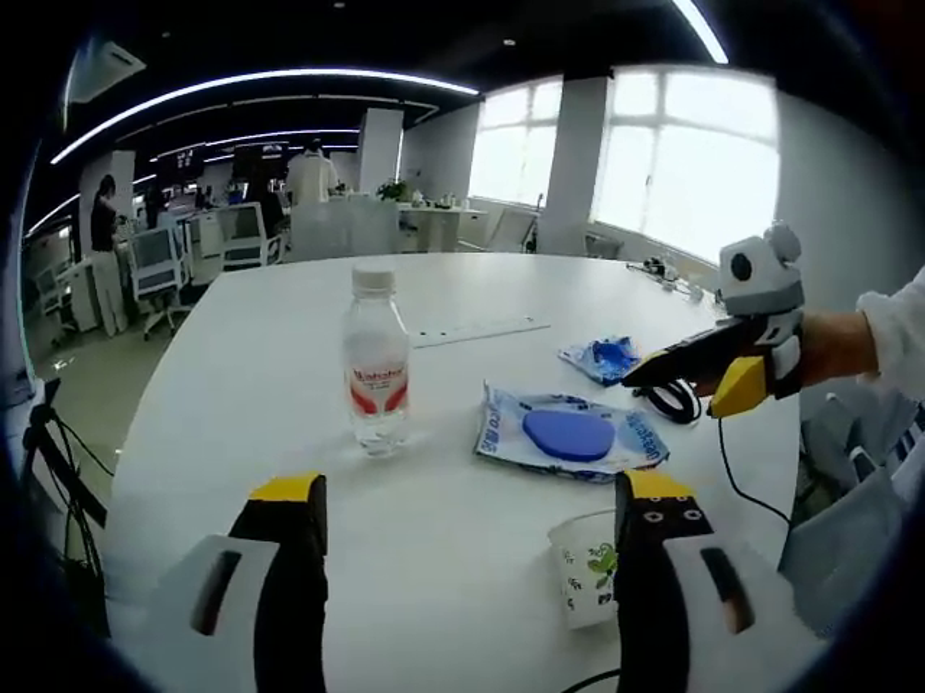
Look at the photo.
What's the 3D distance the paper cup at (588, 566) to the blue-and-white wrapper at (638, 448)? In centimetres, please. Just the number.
18.5
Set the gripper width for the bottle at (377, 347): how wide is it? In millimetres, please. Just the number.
48
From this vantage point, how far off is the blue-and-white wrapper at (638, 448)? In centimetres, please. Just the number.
28.6
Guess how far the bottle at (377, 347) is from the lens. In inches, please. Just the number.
8.2
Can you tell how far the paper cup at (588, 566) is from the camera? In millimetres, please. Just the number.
140
